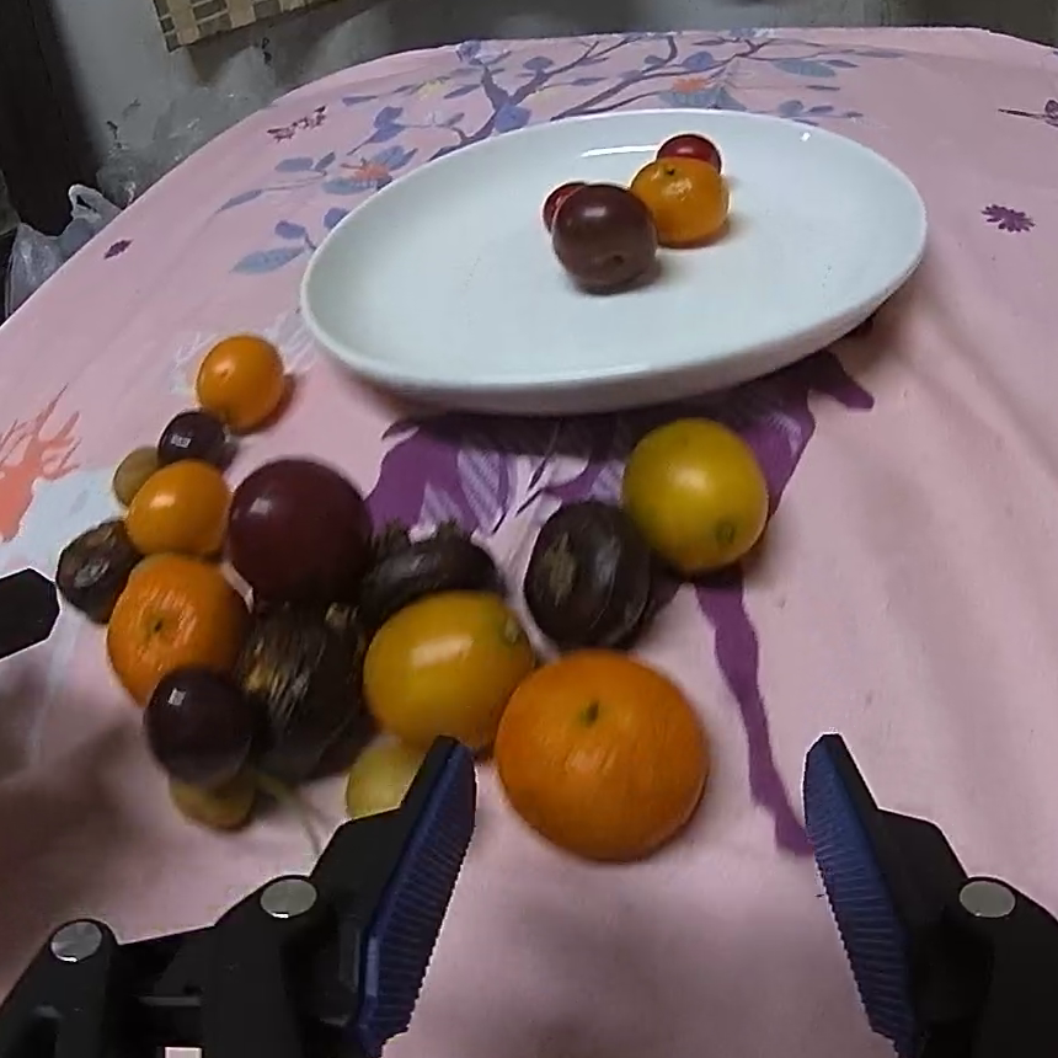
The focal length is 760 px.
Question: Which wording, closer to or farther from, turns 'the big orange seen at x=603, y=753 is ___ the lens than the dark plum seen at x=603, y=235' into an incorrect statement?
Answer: Farther from

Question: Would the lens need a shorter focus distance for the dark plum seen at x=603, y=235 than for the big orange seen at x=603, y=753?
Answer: No

